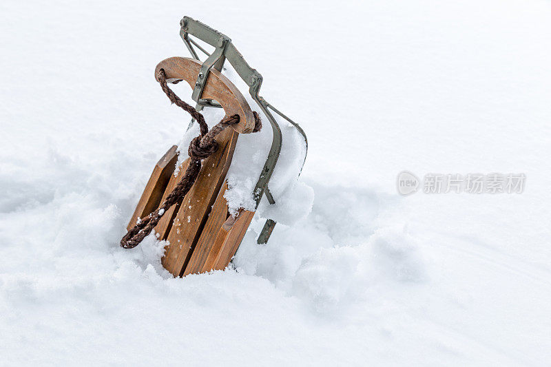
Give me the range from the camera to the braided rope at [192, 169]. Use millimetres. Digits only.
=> 1722
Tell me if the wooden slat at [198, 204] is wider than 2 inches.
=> Yes.
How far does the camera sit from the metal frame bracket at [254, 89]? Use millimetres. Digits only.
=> 1611
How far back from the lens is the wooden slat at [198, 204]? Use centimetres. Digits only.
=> 176.0
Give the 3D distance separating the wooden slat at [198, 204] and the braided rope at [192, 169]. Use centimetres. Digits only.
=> 9.3
